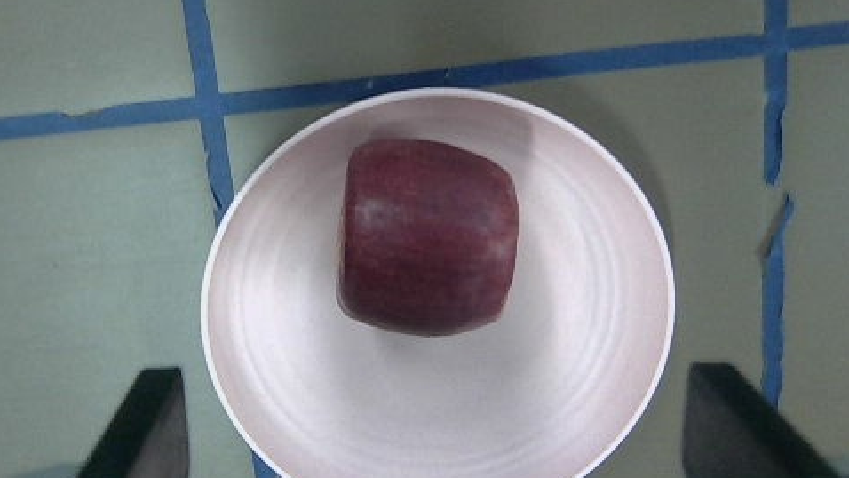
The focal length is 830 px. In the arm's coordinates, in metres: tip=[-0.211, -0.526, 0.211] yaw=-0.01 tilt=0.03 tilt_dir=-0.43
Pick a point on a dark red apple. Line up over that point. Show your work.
Dark red apple: pixel (427, 262)
Going straight down, the gripper lands at: (404, 216)
Offset right in the image ≈ 0.008 m
Offset up in the image ≈ -0.015 m
Image right, in the arm's axes = (cos(yaw), sin(yaw)) = (cos(-0.01), sin(-0.01)) = (1.000, -0.010)
Image up, in the arm's axes = (-sin(yaw), cos(yaw)) = (0.010, 1.000)
Move = offset right × image right + offset up × image up = 0.008 × (1.000, -0.010) + (-0.015) × (0.010, 1.000) = (0.008, -0.015) m
Goal = tip + move = (-0.211, -0.526) + (0.008, -0.015) = (-0.203, -0.541) m
Length of the move = √(0.008² + (-0.015)²) = 0.017 m
Lined up to begin with (within 0.02 m)? 0.017 < 0.02, so yes
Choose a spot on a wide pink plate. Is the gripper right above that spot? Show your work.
Wide pink plate: pixel (468, 429)
Going straight down, the gripper lands at: (404, 216)
Offset right in the image ≈ 0.031 m
Offset up in the image ≈ -0.120 m
Image right, in the arm's axes = (cos(yaw), sin(yaw)) = (cos(-0.01), sin(-0.01)) = (1.000, -0.010)
Image up, in the arm's axes = (-sin(yaw), cos(yaw)) = (0.010, 1.000)
Move = offset right × image right + offset up × image up = 0.031 × (1.000, -0.010) + (-0.120) × (0.010, 1.000) = (0.030, -0.120) m
Goal = tip + move = (-0.211, -0.526) + (0.030, -0.120) = (-0.181, -0.646) m
Length of the move = √(0.030² + (-0.120)²) = 0.124 m
Lined up (within 0.02 m)? 0.124 ≥ 0.02, so no
